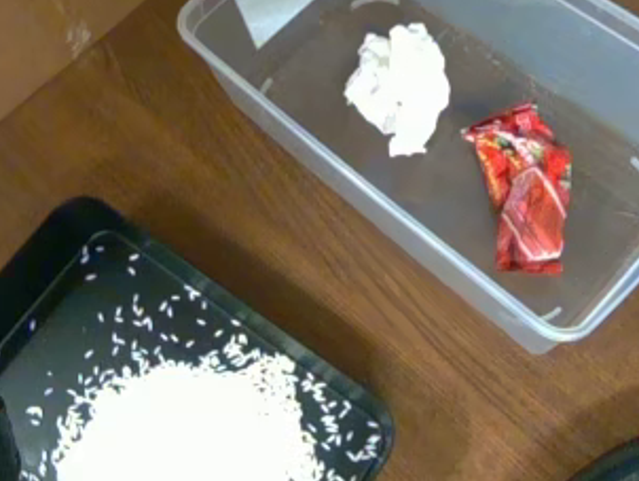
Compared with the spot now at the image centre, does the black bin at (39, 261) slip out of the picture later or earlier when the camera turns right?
earlier
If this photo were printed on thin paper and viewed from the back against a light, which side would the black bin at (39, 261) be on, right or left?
right
